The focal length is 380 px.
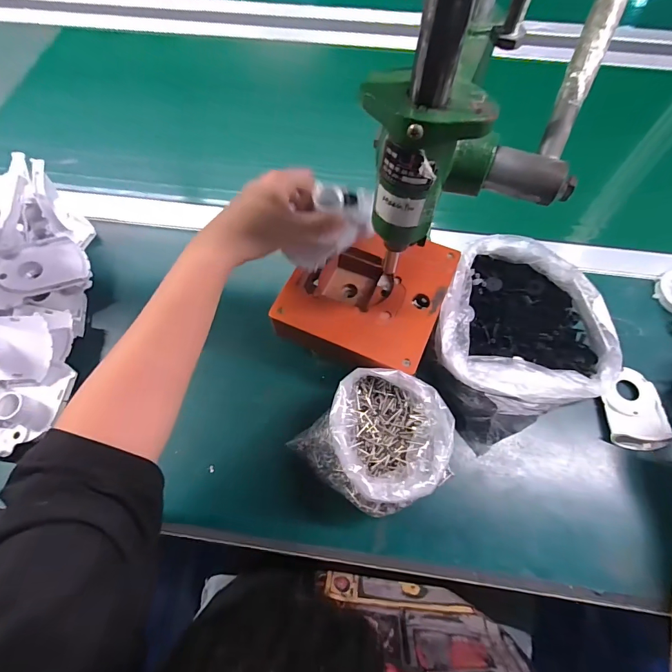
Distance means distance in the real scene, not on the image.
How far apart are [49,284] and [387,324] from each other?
37.6cm

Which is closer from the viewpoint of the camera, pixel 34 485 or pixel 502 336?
pixel 34 485

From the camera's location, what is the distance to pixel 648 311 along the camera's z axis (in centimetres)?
44.5

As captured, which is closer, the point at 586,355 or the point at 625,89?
the point at 586,355

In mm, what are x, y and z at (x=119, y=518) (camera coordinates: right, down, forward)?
(-137, 115, 241)

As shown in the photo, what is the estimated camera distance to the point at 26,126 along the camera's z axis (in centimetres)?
59.6

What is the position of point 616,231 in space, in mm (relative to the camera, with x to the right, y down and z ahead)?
(1064, -397, 1450)

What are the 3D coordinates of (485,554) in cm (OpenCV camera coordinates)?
(13.5, 19.7, 34.5)

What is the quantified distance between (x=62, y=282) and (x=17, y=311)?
0.054m

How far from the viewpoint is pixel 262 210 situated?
304mm

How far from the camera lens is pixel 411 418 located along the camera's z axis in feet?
1.142

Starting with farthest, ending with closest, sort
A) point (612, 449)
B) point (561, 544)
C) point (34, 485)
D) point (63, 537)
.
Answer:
1. point (612, 449)
2. point (561, 544)
3. point (34, 485)
4. point (63, 537)

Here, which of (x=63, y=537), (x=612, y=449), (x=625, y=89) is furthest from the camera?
(x=625, y=89)

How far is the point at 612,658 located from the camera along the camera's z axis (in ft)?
1.765

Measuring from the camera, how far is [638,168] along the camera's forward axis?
0.806 metres

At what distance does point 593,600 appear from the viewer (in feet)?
1.072

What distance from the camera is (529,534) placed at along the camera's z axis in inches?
13.88

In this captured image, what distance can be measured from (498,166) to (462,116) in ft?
0.171

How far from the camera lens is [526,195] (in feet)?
0.802

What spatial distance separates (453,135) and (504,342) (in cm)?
26.6

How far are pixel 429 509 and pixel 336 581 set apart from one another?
11.1 centimetres

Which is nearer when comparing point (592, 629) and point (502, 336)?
point (502, 336)

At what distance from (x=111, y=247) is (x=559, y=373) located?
0.556 metres
